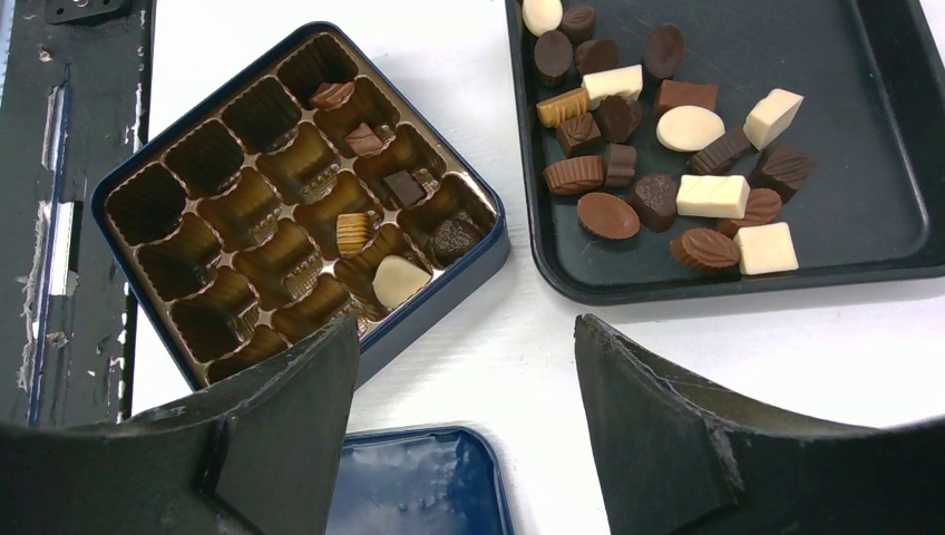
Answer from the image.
Tell me the x, y and z of the gold compartment liner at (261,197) as seen from the camera, in centimetres, with x right, y down, z forward. -13.5, -4.6, 31.1
